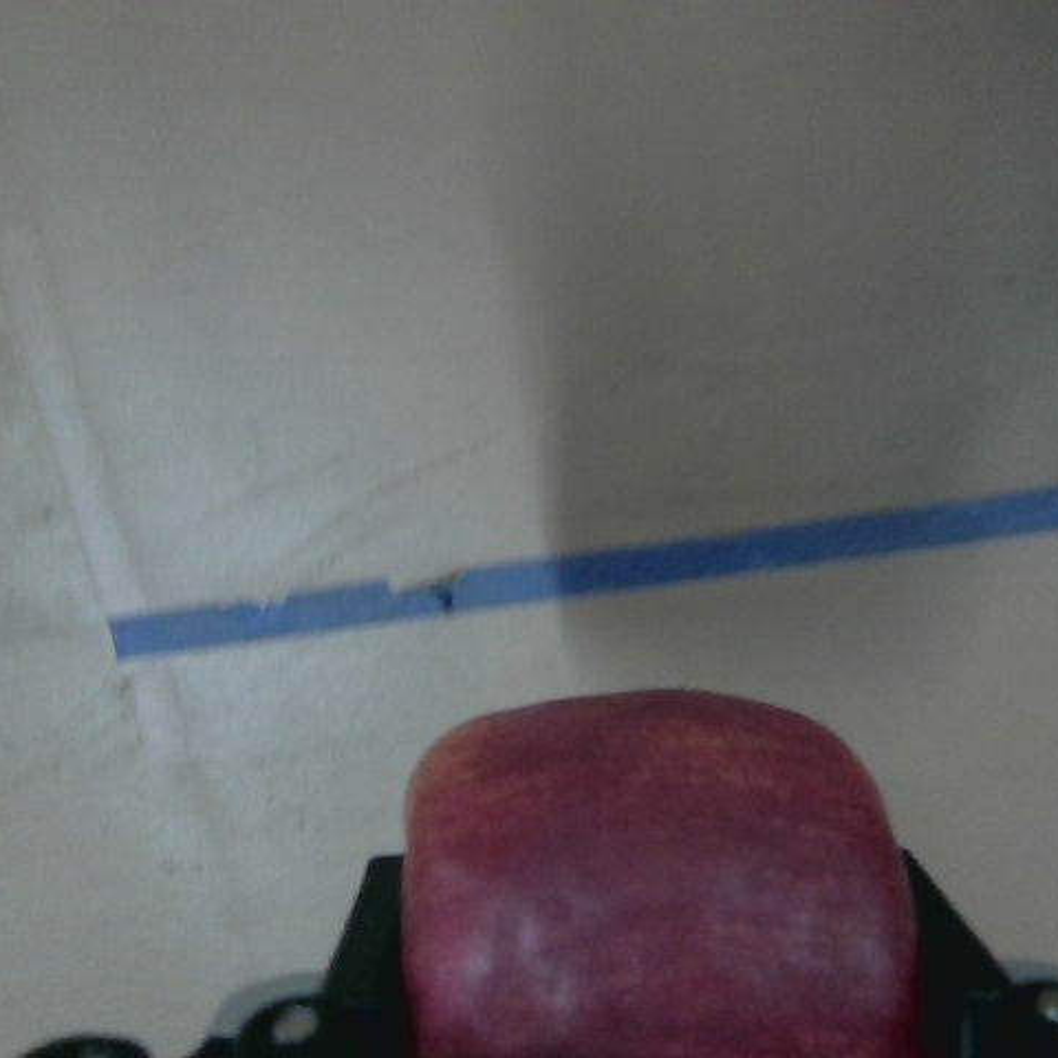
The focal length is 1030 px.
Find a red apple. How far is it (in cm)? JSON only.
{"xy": [657, 871], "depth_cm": 11.9}
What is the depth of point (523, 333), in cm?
19.3
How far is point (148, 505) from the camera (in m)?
0.20
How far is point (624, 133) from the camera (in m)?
0.18
